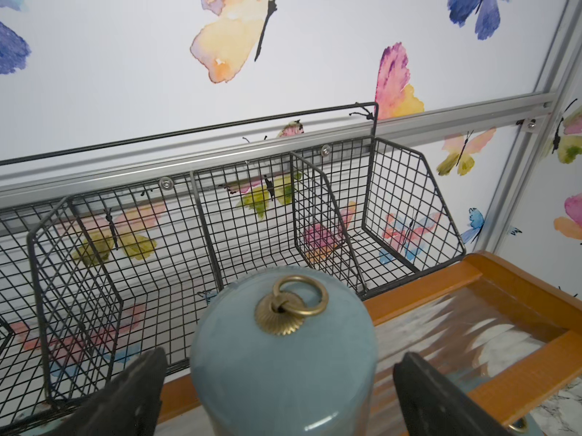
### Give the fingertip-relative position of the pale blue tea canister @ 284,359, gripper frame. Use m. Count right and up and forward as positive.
+0.002, +0.004, -0.002

